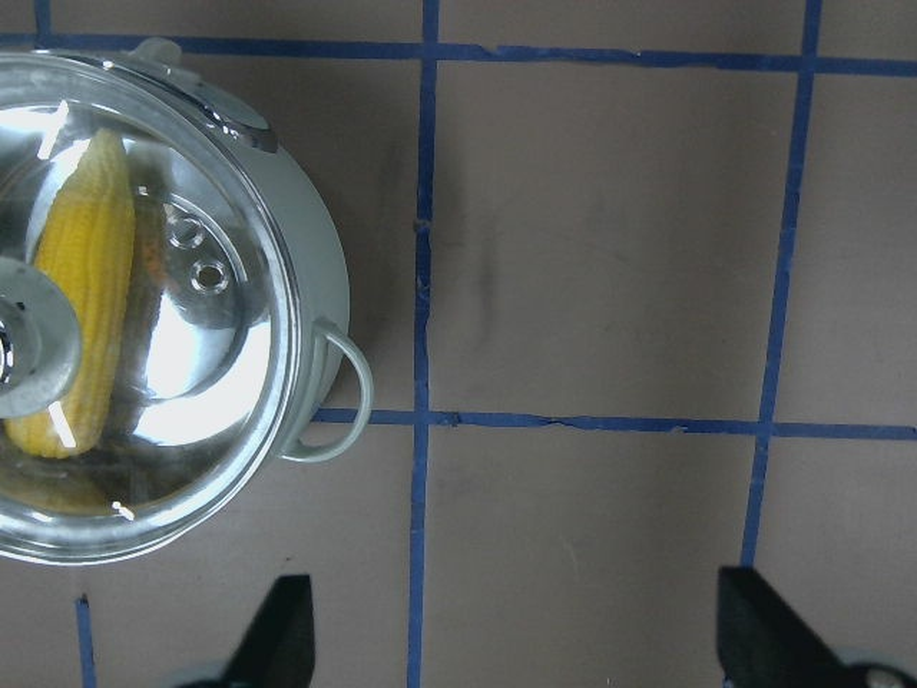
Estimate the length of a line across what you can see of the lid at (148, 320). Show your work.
True span: about 22.3 cm
Opposite edges: (148, 83), (148, 548)
Span in pixels = 548 - 83 = 465 px
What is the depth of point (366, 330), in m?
0.443
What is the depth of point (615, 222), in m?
0.428
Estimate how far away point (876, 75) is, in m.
0.410
